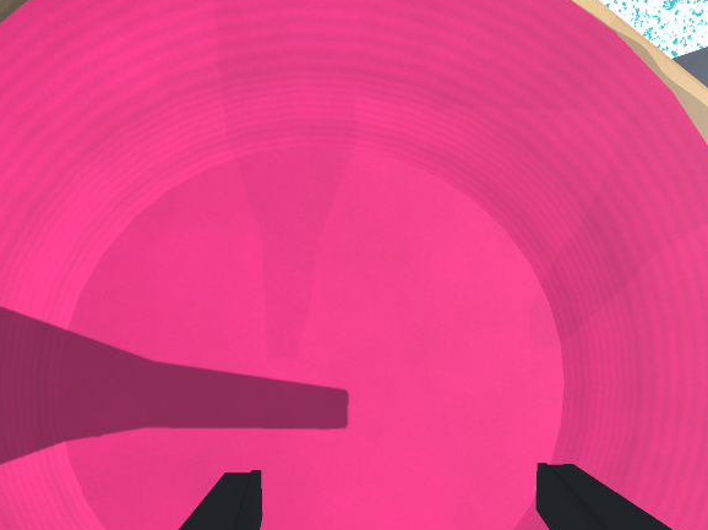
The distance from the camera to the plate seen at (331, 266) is 6.4 inches.
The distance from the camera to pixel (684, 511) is 6.7 inches.
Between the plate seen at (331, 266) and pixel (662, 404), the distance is 4.0 inches.
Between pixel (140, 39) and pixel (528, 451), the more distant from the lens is pixel (528, 451).
